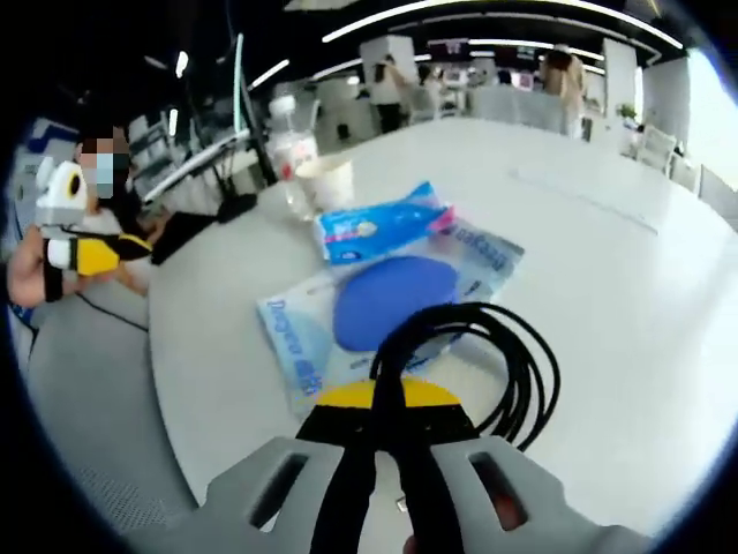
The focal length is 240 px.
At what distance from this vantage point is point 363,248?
220mm

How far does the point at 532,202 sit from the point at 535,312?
19.1 cm

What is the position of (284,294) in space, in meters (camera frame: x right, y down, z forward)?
(-0.081, 0.021, 0.199)

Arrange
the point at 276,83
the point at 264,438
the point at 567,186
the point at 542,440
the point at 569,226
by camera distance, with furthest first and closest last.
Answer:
the point at 276,83 → the point at 567,186 → the point at 569,226 → the point at 264,438 → the point at 542,440

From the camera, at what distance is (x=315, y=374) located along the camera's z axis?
0.150 m

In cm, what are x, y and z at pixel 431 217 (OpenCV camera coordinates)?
(5.2, -5.2, 23.0)

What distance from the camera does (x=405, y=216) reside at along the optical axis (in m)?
0.241

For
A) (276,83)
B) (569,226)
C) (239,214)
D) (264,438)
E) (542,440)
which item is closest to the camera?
(542,440)

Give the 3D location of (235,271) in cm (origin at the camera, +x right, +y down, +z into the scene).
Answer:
(-18.0, 0.1, 27.2)

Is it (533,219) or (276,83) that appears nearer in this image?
(533,219)

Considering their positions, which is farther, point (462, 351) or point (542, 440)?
point (462, 351)

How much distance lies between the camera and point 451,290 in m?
0.183

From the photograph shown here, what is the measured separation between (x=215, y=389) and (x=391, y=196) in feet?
1.047

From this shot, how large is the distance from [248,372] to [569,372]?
9.40 inches

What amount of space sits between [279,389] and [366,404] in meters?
0.104

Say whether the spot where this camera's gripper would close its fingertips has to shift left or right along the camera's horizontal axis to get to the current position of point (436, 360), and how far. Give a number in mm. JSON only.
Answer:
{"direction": "right", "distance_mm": 27}

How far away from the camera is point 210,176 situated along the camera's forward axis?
45.19 inches

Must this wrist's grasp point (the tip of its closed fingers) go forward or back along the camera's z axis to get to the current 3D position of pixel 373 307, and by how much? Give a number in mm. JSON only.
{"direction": "forward", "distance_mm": 55}

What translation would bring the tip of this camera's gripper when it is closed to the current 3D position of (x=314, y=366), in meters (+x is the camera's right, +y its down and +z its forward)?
(-0.056, 0.010, 0.028)

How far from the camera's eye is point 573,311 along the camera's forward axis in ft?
0.495

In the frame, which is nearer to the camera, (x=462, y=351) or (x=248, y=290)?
(x=462, y=351)

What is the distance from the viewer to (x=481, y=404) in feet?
0.401

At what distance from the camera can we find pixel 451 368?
0.145 m

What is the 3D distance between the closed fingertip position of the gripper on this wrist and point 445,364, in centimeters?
3.9

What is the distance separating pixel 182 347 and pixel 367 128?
4.125 metres

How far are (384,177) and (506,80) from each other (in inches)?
122.48

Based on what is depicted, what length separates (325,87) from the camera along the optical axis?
3.281m
